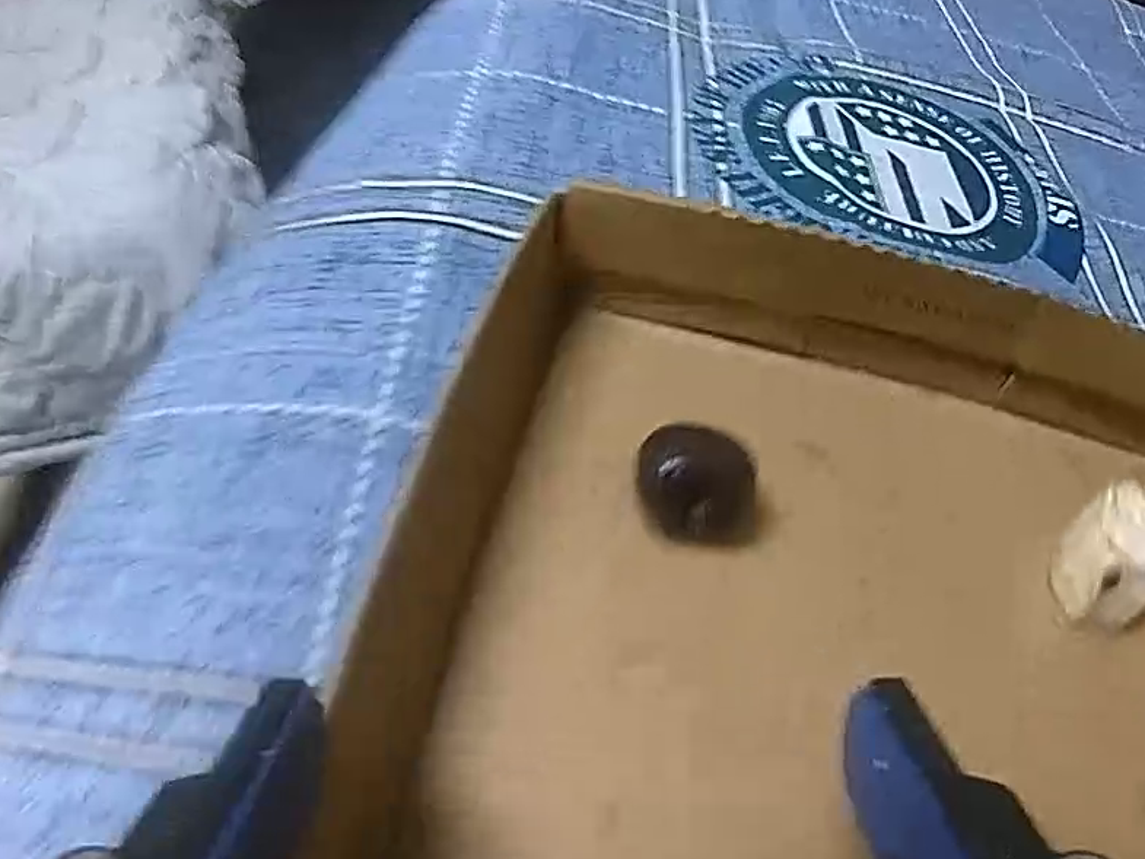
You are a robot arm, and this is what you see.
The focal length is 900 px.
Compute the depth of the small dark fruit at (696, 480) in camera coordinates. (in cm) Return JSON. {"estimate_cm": 17.8}
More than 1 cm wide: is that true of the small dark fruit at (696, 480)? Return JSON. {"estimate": true}
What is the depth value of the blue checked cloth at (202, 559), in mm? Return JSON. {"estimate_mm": 167}
